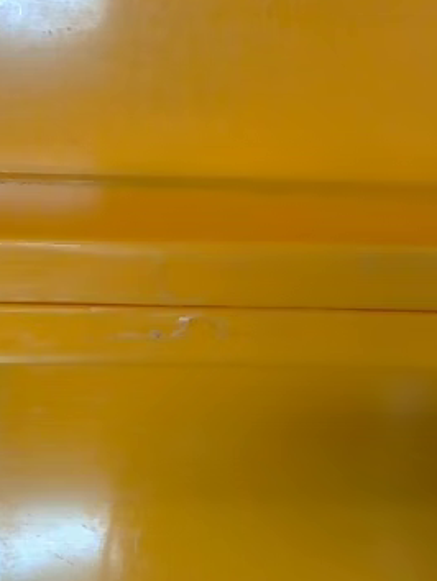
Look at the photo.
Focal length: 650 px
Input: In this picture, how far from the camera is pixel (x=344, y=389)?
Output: approximately 22.6 centimetres
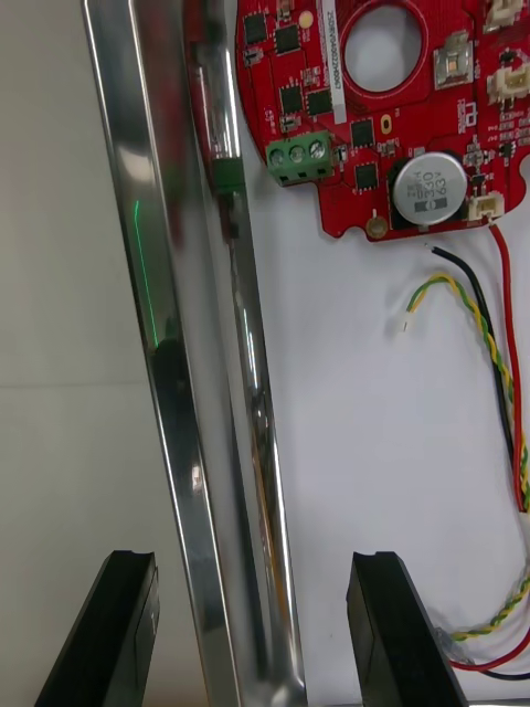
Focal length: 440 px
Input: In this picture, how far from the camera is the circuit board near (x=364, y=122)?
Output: approximately 11.0 centimetres
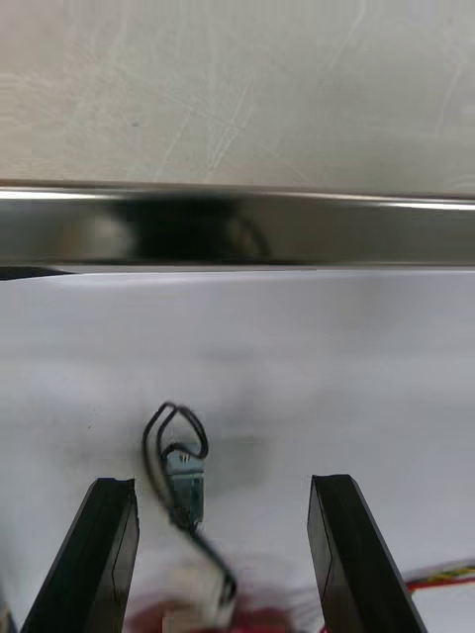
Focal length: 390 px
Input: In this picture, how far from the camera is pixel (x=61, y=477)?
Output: approximately 11.0 centimetres
